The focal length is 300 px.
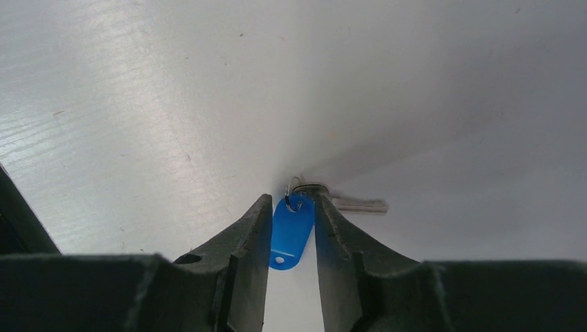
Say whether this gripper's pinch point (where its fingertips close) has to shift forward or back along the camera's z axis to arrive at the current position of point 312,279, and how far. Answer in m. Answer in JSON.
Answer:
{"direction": "forward", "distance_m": 0.027}

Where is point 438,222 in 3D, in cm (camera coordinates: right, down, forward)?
(8.0, 3.2, 16.8)

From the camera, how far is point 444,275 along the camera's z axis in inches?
1.27

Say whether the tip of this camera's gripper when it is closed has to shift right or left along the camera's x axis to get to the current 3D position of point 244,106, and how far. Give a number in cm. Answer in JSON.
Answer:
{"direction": "left", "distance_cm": 2.3}

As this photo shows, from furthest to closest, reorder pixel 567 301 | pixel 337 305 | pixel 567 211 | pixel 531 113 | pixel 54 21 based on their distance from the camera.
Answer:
pixel 567 211 → pixel 531 113 → pixel 54 21 → pixel 337 305 → pixel 567 301

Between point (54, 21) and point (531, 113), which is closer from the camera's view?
point (54, 21)

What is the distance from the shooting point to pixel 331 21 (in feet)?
0.430

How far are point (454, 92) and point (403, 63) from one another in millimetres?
30

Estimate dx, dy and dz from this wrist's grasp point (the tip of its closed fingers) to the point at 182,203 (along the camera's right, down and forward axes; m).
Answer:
(-0.058, 0.002, 0.008)

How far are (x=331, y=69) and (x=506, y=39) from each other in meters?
0.082

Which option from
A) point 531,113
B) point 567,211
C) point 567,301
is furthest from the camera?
point 567,211

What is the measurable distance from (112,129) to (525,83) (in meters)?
0.202

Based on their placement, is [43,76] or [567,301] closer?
[567,301]

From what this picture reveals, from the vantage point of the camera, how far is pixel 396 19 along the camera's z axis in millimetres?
132

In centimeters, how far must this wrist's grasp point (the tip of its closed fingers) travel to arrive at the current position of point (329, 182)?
2.3

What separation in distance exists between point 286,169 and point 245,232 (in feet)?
0.210

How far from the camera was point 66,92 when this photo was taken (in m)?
0.136

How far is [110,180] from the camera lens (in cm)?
15.1

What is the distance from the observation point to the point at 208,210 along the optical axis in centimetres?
15.9

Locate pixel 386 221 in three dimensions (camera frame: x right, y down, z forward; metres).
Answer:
(0.050, 0.031, 0.166)

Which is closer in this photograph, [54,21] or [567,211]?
[54,21]

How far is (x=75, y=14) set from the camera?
126mm

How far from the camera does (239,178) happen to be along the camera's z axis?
154 millimetres

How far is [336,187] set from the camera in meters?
0.158

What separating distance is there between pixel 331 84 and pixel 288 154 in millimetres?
40

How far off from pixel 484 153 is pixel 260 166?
117 mm

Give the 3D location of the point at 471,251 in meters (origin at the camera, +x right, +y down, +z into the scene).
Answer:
(0.104, 0.051, 0.175)
